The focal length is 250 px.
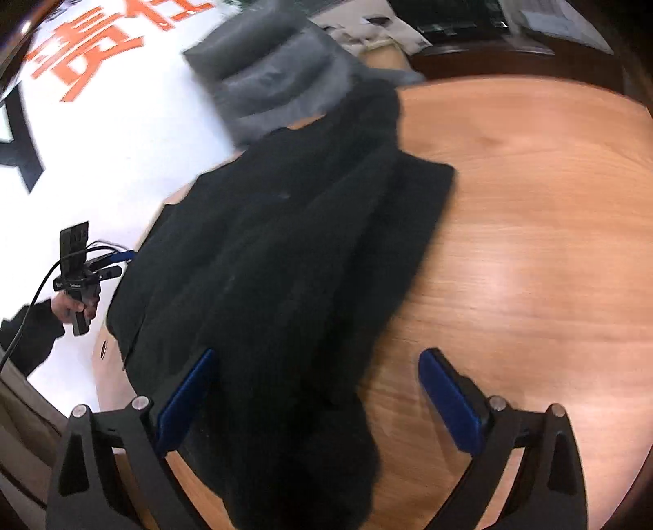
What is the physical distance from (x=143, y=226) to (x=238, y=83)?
0.691 metres

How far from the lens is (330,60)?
76.1 cm

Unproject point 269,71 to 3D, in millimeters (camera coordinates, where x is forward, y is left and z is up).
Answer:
(747, 202, 823)

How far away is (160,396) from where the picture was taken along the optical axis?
7.2 centimetres

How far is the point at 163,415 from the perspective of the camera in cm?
6.3

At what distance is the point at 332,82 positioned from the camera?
2.643 feet

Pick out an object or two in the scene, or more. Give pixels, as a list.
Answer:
- wooden table (531,228)

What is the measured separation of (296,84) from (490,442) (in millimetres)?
1118

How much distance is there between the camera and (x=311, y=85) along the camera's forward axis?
811 millimetres

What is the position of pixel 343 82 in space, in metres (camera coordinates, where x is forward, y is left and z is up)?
(0.807, -0.096, 0.801)

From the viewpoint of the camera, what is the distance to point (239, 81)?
76.4cm

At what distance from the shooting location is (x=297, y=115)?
864 millimetres

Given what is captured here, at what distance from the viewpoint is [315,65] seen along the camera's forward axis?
0.755m
